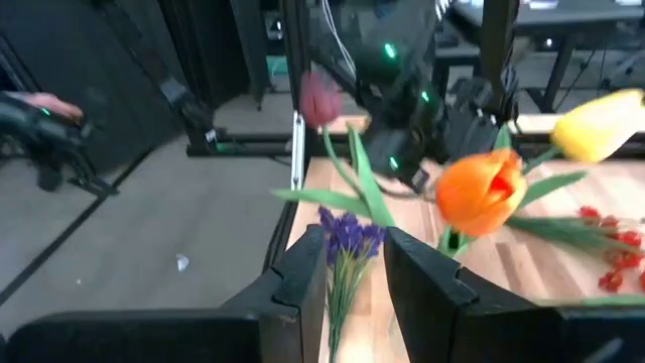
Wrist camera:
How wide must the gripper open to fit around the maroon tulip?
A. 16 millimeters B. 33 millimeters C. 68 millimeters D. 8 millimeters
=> B
